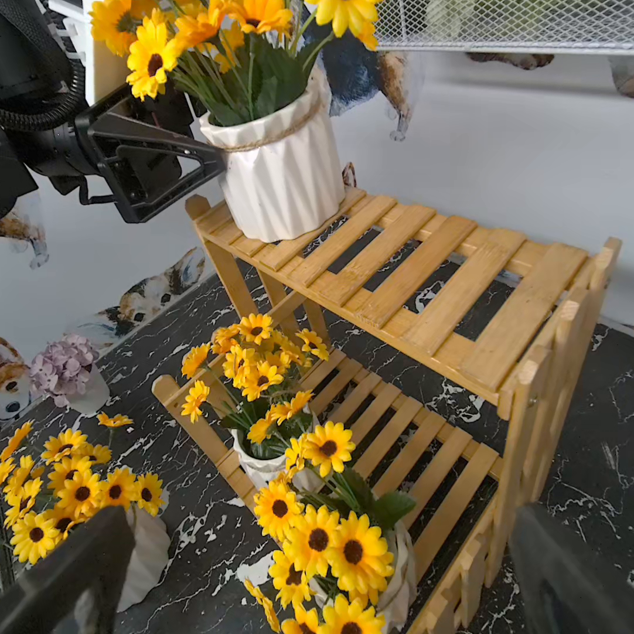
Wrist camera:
Q: how far ahead of the gripper tips is the top-shelf sunflower pot near (286, 187) along its axis
I need it in mm. Number only.
A: 205
Q: Sideways, where's the top-shelf sunflower pot near (286, 187) compared to the fingertips in mm? Number only. Use signs: + is right.
A: -25
